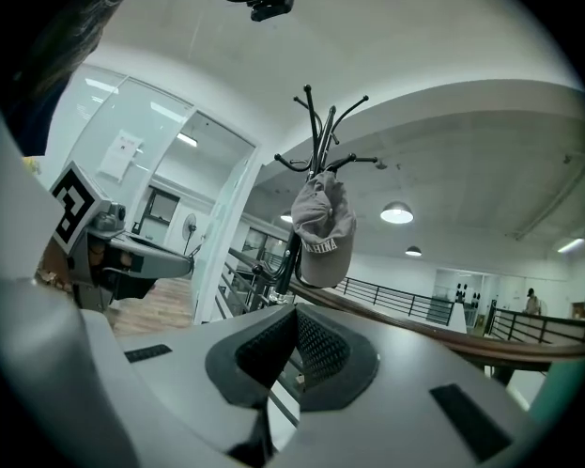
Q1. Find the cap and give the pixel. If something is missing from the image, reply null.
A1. x=323, y=230

